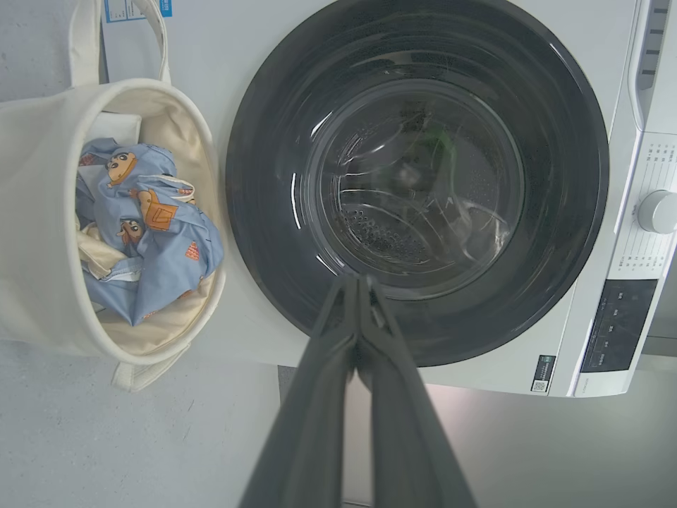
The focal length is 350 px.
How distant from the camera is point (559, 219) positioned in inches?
16.61

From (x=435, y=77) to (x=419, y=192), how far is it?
15.3cm

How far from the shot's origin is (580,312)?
1.615 feet

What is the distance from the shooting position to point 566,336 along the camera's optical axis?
0.505 meters

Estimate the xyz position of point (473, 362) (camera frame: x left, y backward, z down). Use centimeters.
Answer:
(-21.3, -53.8, 17.2)

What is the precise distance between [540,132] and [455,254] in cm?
19.1

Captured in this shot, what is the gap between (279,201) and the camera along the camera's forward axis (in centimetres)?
49.6

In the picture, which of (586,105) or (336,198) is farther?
(336,198)

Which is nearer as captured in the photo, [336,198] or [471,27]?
[471,27]

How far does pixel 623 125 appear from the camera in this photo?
41.1 cm

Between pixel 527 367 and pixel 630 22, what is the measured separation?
1.605 ft

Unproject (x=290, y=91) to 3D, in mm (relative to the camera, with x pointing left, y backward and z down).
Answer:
(60, -439, -205)

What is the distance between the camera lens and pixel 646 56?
385mm

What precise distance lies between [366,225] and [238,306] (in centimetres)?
24.5

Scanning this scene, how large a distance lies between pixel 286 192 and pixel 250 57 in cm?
17.7

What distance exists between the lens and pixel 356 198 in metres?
0.519

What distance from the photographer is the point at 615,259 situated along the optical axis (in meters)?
0.465

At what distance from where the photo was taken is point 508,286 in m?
0.458

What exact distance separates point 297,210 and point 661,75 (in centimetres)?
51.3

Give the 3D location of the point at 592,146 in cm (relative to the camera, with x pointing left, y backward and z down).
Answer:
(-30.7, -39.0, -13.0)
